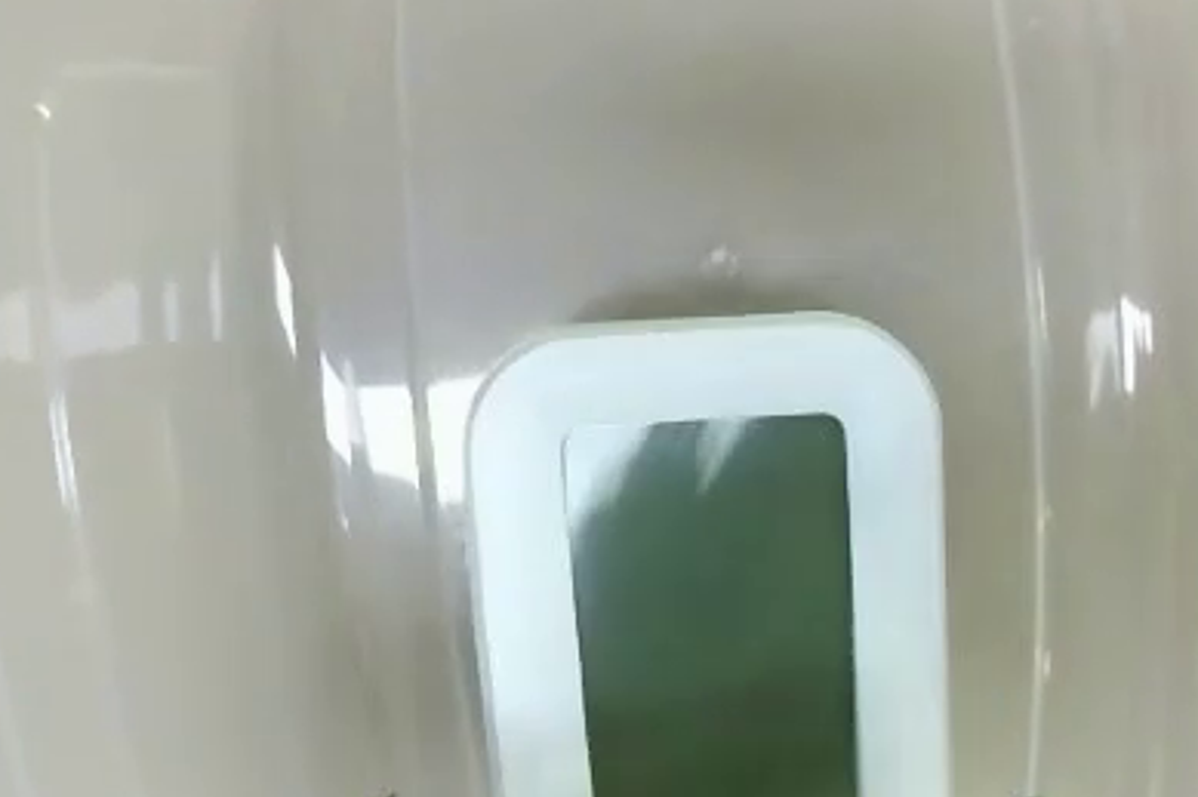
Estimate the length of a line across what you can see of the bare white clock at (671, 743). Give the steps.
Physical span ≈ 7.0 cm
Endpoints: (491, 750), (946, 733)
Span in the image = sqrt((946 - 491)^2 + (750 - 733)^2) = 455 px
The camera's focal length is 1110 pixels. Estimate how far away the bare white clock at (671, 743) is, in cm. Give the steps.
Depth = focal length * physical span / span in the image = 1110 * 7.0 / 455 = 17.1 cm
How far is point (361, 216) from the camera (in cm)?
20.2
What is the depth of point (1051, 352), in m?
0.198
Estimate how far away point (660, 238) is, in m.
0.199
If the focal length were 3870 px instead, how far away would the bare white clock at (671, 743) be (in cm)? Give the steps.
Depth = focal length * physical span / span in the image = 3870 * 7.0 / 455 = 59.5 cm
